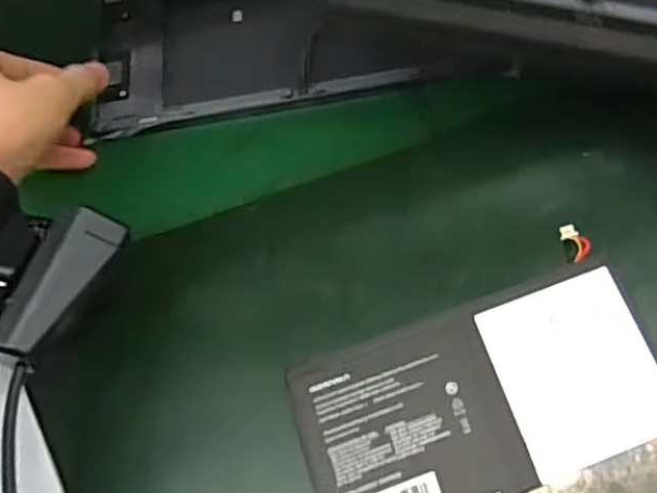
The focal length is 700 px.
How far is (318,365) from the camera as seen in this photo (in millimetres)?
351

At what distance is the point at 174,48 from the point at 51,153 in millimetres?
101

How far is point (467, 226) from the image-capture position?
36.8cm

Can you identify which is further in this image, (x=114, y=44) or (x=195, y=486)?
(x=114, y=44)

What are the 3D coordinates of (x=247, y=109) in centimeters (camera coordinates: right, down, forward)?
(-4.8, -8.3, 42.7)

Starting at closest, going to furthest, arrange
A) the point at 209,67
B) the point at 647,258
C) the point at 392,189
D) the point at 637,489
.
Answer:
the point at 637,489 → the point at 647,258 → the point at 392,189 → the point at 209,67

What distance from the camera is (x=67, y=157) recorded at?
41.8cm

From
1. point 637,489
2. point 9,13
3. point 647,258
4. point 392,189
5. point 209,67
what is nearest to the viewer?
point 637,489

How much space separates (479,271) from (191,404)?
15.6 cm

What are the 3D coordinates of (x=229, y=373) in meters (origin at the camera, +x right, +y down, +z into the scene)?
(-0.047, 0.062, 0.363)

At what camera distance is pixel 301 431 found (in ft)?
1.123

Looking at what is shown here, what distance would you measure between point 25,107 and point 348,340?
0.183m

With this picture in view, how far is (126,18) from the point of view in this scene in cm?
46.5

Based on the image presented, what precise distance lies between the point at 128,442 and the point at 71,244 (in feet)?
0.343

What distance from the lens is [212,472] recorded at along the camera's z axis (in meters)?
0.348

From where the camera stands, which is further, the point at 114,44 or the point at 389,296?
the point at 114,44

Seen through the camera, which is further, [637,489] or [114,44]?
[114,44]

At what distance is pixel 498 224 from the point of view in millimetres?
366

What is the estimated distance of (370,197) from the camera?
0.383 metres

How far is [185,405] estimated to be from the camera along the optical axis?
36.3cm

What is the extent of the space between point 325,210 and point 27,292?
0.147 metres

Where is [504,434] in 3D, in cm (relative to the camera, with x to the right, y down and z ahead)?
(8.2, 8.7, 32.6)

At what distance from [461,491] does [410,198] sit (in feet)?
0.487
